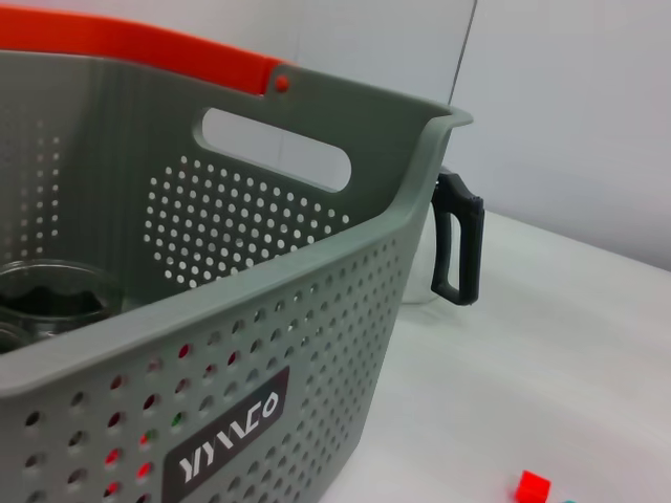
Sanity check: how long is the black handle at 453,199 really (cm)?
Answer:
10.5 cm
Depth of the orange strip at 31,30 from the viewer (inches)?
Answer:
14.2 in
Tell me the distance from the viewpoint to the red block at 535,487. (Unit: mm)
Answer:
345 mm
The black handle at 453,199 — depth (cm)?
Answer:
51.0 cm
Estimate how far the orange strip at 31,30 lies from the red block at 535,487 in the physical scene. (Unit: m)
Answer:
0.373 m
